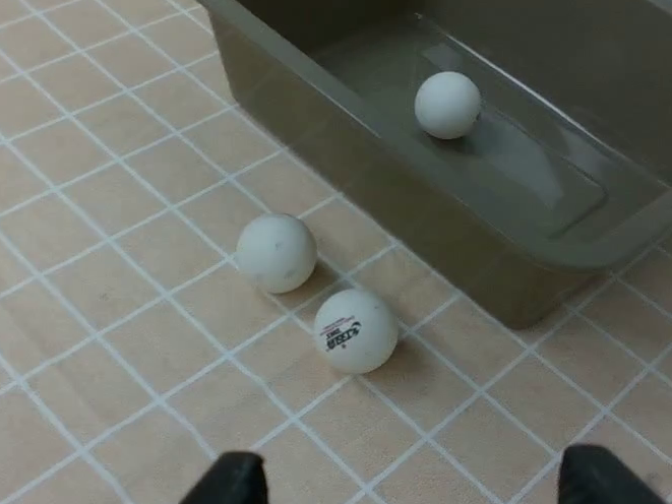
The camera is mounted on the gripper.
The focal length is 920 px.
In camera coordinates, the ball at pixel (353, 319) has a depth of seventeen inches.
